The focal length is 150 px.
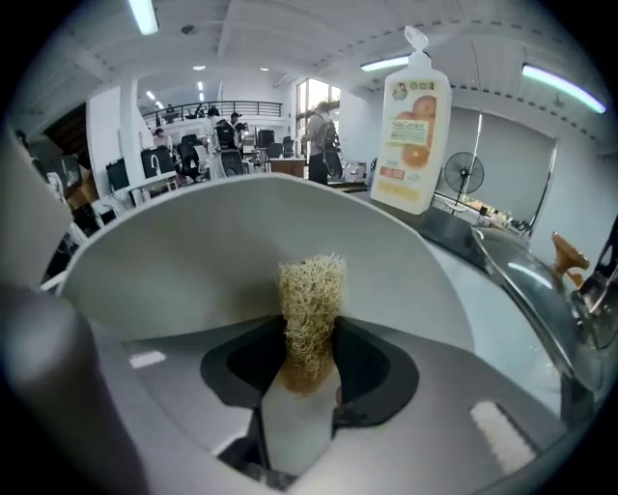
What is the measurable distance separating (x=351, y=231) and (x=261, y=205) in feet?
0.209

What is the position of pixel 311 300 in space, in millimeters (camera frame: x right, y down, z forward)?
(0, 34, 86)

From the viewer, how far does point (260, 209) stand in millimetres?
83

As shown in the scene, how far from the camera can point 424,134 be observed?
0.443ft

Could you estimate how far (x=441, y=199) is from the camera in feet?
7.880

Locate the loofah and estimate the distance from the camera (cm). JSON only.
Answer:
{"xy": [311, 309], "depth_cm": 8.6}

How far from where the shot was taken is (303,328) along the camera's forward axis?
3.39 inches

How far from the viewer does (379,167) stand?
0.684 feet

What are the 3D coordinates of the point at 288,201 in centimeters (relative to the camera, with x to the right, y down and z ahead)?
(-1.5, -2.7, 8.7)

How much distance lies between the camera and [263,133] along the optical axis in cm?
297.4

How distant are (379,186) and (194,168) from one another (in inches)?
137.92

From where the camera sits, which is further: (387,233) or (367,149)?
(367,149)

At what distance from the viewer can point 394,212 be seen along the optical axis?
0.673 feet

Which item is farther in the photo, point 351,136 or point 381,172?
point 351,136

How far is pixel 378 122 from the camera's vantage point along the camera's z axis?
9.711 ft

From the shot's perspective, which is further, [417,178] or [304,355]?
[417,178]

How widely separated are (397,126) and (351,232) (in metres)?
0.196

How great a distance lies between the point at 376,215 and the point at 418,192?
0.141 meters
